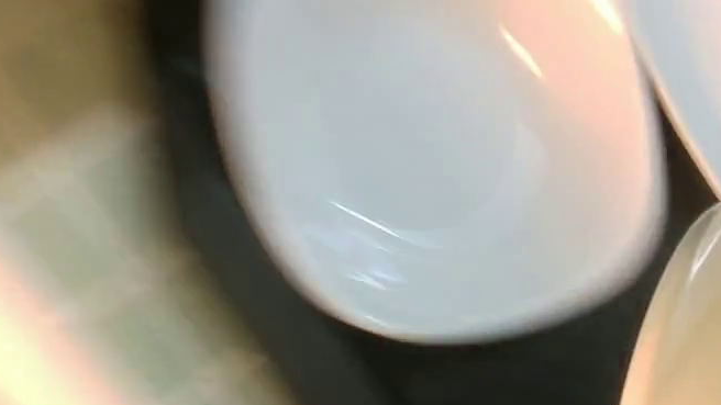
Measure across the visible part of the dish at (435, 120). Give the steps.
Actual span ≈ 14.2 cm
Opposite edges: (220, 136), (658, 136)
Apparent span = 658 − 220 = 438 px
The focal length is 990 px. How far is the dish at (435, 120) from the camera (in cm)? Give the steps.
Depth = focal length × actual span / apparent span = 990 × 14.2 / 438 = 32.1 cm
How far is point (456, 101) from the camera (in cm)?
31.9
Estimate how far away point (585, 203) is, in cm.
32.8
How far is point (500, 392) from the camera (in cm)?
33.3
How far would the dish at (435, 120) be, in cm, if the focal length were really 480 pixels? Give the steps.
Depth = focal length × actual span / apparent span = 480 × 14.2 / 438 = 15.6 cm
